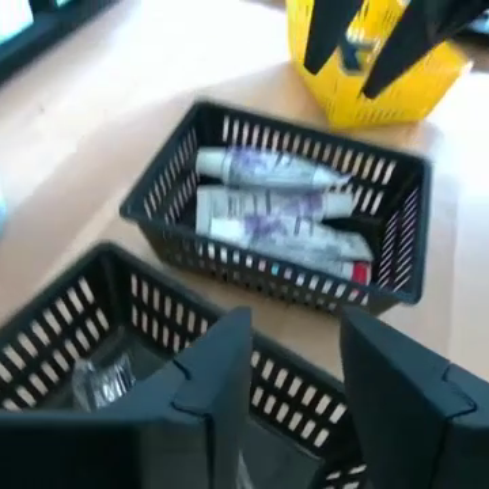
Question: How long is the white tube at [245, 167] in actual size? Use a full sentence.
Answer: Measured along its longest side, the white tube at [245, 167] is about 99 millimeters.

